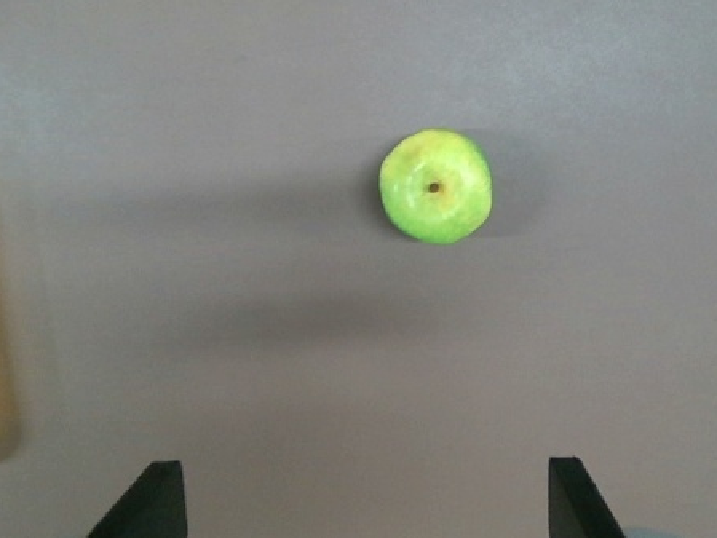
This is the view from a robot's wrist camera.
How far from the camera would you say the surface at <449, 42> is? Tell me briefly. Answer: Around 43.6 cm.
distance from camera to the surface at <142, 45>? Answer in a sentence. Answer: I'd say 46.5 cm.
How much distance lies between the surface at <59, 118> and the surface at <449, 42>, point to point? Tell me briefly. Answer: About 30.2 cm.
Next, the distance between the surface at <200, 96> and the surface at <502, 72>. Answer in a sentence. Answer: That's roughly 22.5 cm.
